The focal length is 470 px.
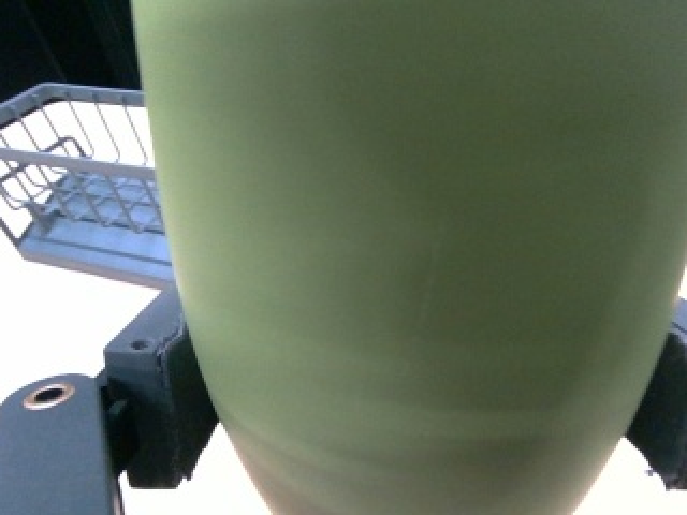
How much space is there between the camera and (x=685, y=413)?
67 mm

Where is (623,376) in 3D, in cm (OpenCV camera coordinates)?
(3.6, 1.5, 5.8)

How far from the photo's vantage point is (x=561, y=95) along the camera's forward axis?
1.53 inches

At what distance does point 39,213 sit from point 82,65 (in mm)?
1195

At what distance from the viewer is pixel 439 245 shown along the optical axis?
45 mm

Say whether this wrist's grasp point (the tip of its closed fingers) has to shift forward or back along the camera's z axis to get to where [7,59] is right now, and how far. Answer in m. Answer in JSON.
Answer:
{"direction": "forward", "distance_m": 1.040}

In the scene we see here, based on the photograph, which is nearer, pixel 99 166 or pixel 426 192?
pixel 426 192

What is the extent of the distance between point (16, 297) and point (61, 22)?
1210 millimetres

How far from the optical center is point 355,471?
6.2cm

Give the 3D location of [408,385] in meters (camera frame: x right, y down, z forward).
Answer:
(0.008, 0.015, 0.053)

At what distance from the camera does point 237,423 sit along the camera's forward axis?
0.070 m

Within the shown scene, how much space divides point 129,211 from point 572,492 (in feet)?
1.170

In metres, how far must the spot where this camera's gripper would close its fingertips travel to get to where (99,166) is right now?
0.225

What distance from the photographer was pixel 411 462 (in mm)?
59

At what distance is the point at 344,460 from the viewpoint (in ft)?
0.202

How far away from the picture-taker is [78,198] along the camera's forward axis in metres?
0.377

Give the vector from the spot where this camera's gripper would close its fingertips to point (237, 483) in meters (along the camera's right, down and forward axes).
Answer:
(-0.066, 0.104, 0.117)

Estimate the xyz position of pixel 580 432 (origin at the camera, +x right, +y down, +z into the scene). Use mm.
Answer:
(31, 23, 60)

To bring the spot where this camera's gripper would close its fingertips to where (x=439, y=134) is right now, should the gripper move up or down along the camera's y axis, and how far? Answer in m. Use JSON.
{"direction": "up", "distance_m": 0.017}

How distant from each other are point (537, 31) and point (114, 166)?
0.887ft

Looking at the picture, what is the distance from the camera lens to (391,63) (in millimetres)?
39

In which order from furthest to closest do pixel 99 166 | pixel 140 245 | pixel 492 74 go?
pixel 140 245, pixel 99 166, pixel 492 74

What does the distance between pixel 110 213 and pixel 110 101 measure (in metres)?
0.083

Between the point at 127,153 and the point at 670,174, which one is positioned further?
the point at 127,153

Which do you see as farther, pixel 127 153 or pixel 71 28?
pixel 71 28

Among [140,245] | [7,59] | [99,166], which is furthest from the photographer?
[7,59]

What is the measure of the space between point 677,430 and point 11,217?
48.1 centimetres
